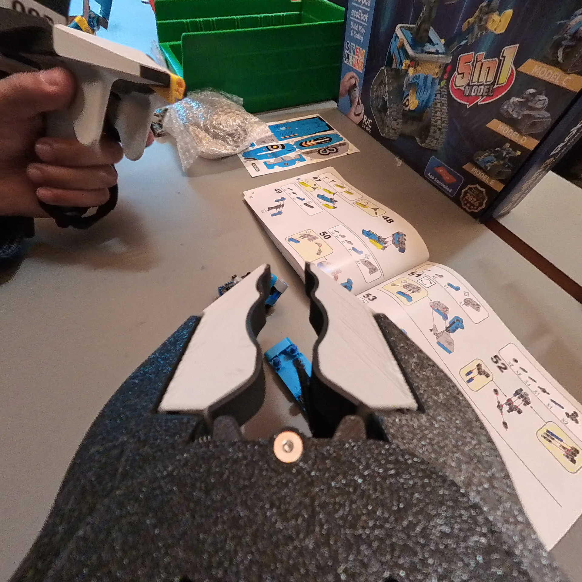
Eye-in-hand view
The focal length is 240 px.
Relative to the camera, the dark toy-kit box seen at (466,104) sits at a depth of 24.4 cm.
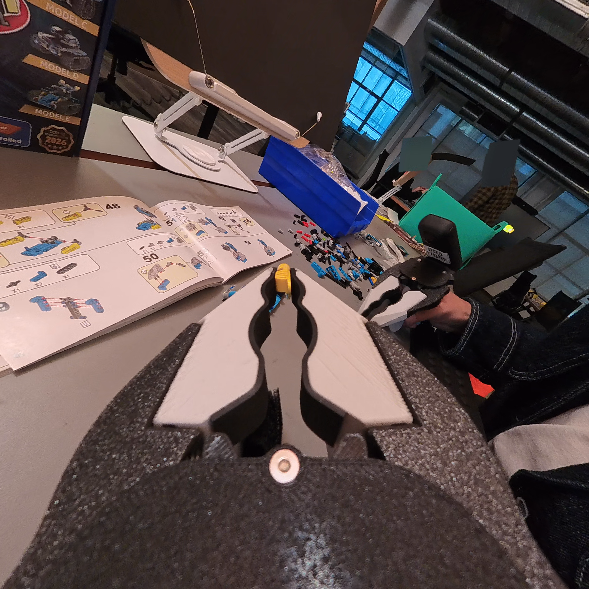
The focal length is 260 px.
Relative to the camera, the grey table seen at (42,423) sits at a depth of 13.1 cm.
